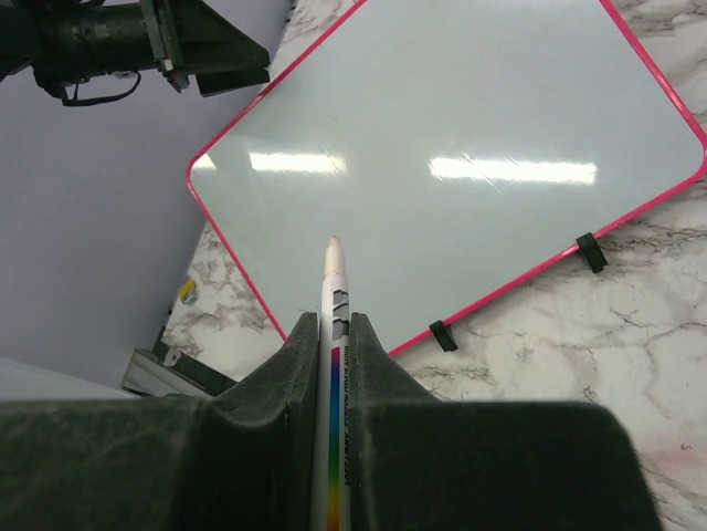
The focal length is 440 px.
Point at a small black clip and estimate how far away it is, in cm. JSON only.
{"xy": [590, 249], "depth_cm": 36.6}
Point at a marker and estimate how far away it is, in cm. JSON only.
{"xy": [329, 511], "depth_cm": 9.0}
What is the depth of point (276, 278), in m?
0.481
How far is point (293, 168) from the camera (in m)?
0.453
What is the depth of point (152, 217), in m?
0.730
